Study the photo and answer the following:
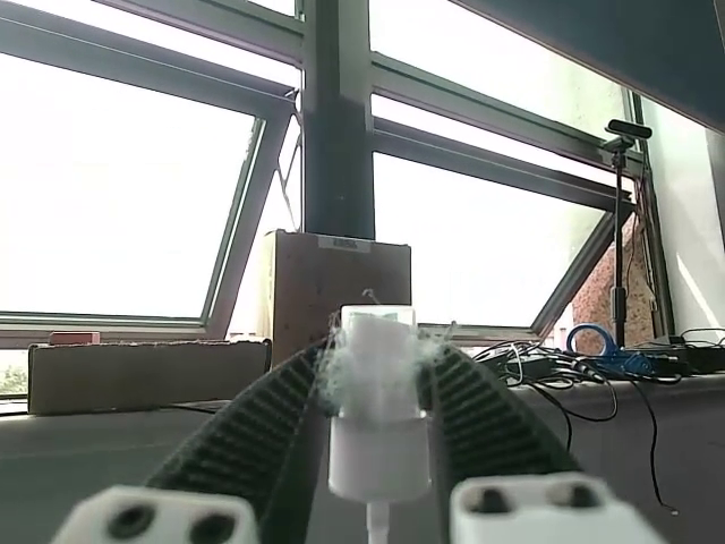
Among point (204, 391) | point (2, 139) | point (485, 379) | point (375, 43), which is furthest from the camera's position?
point (375, 43)

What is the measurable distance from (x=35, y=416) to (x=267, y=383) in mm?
364

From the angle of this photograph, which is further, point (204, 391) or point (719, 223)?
point (719, 223)

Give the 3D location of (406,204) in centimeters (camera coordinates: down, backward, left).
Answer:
(-15.9, -120.5, -10.1)

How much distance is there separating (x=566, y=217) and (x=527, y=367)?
873 millimetres

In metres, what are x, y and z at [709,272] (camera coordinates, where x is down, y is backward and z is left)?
(0.003, -1.555, -1.051)

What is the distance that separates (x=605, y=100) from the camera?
1478 millimetres

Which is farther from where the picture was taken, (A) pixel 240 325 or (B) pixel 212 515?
(A) pixel 240 325

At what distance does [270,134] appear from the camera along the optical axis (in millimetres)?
877

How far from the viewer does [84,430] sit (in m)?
0.40

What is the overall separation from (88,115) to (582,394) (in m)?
0.88

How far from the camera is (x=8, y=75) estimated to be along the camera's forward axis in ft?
2.27

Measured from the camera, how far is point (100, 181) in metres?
0.83

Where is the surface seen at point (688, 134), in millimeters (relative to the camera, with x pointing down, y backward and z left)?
(-425, -1584, -1005)

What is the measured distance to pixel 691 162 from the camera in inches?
62.35

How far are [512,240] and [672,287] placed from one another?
599 millimetres

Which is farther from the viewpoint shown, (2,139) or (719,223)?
(719,223)

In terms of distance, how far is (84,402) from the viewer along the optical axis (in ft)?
1.33

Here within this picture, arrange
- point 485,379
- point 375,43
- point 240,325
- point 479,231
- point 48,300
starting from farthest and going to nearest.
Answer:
point 479,231 > point 240,325 > point 375,43 > point 48,300 > point 485,379

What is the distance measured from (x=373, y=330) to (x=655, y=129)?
6.206 feet

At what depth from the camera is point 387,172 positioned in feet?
3.66

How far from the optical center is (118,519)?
0.239 feet

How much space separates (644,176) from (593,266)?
0.33 metres
